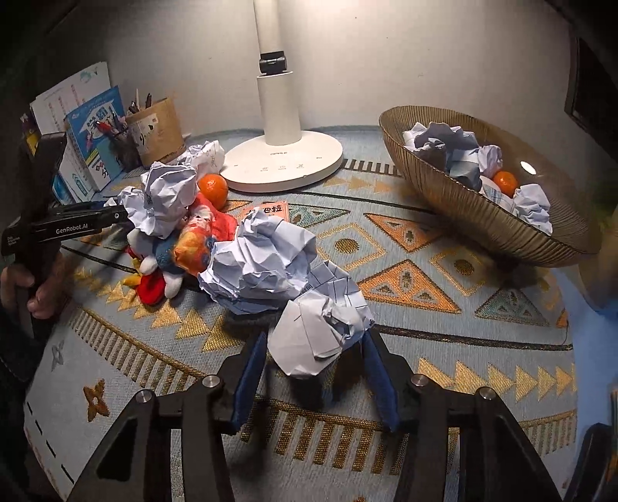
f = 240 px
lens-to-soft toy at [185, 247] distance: 136 millimetres.
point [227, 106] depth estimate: 321 millimetres.
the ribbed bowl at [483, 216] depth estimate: 117 millimetres.
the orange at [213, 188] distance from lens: 207 millimetres.
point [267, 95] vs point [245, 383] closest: Point [245, 383].
